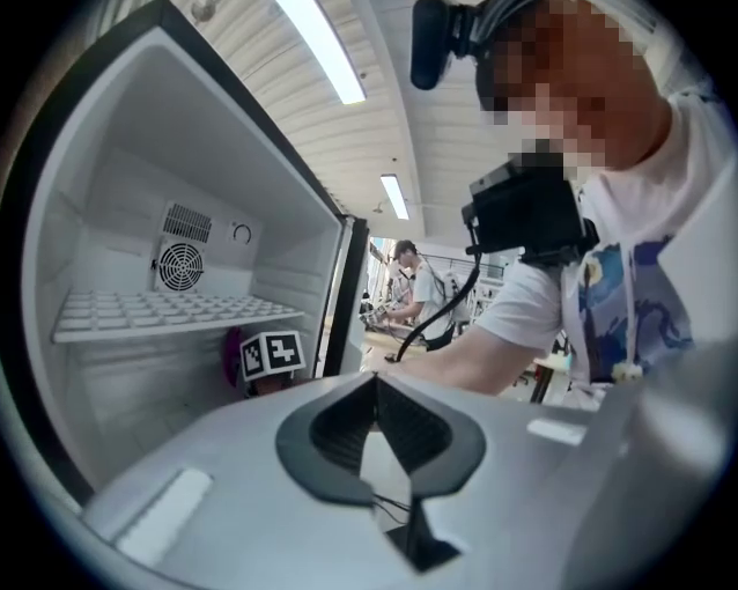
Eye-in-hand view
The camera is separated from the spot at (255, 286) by 33.5 cm.
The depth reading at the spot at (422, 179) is 204.4 cm.
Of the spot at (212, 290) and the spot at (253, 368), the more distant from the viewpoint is the spot at (212, 290).
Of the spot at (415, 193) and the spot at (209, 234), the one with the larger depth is the spot at (415, 193).
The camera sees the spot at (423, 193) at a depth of 235.8 cm.
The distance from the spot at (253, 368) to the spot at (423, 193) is 287.6 cm.
